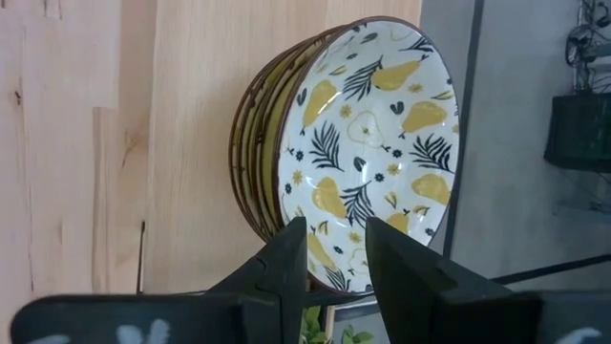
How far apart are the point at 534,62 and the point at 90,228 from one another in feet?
7.696

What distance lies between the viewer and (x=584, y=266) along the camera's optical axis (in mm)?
2348

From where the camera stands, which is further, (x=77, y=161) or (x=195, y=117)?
(x=77, y=161)

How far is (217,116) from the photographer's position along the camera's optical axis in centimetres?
17.6

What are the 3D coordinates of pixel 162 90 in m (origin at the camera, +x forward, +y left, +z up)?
(0.162, 0.076, 0.044)

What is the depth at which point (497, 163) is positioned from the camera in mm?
1785

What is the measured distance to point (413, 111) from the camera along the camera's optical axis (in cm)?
16.4

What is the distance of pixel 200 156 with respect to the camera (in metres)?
0.173

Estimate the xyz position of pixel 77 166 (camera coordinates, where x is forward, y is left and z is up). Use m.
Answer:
(0.270, 0.202, 0.006)

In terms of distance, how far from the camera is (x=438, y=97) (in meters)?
0.159

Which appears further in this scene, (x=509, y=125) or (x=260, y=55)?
(x=509, y=125)

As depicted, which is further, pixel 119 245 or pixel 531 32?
pixel 531 32

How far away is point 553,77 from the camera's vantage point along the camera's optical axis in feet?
6.408

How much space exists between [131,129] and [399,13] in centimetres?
25.3

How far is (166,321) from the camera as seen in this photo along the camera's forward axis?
0.118 ft

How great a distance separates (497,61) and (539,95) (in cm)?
46.1

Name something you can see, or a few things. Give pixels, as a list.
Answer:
- patterned bowls (368, 153)

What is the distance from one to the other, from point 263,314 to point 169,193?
0.459 feet
